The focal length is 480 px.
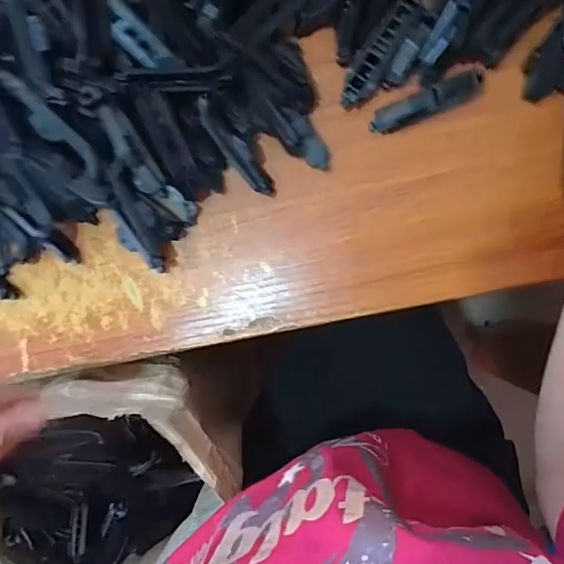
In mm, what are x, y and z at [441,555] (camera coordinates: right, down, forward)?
(67, 114, 179)

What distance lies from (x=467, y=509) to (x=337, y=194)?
25.5 cm

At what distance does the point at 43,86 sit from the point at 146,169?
0.075m

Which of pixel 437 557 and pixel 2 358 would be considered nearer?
pixel 437 557

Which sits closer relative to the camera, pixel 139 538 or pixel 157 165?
pixel 157 165

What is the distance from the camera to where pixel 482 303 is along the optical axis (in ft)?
2.969

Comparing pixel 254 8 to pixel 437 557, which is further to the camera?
pixel 254 8

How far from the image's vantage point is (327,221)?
36.8 cm

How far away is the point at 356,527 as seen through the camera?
20.2cm

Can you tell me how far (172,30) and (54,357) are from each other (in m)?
0.255

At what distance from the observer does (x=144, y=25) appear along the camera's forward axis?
347 mm

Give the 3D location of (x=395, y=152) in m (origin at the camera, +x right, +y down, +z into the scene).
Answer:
(0.085, -0.091, 0.361)

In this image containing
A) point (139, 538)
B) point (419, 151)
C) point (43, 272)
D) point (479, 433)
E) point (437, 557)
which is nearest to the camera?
point (437, 557)

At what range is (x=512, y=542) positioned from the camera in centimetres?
19.0

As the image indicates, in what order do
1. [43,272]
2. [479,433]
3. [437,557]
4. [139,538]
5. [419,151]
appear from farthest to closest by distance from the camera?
[139,538]
[479,433]
[43,272]
[419,151]
[437,557]

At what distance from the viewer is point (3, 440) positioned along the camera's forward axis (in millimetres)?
259

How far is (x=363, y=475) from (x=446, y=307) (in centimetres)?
72.1

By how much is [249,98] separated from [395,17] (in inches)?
4.49

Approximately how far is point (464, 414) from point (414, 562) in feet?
0.959

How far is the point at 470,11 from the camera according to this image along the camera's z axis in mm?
337

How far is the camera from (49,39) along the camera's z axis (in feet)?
1.120

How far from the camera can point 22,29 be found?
33.4 cm

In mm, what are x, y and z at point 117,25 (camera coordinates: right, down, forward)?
(-102, -159, 340)
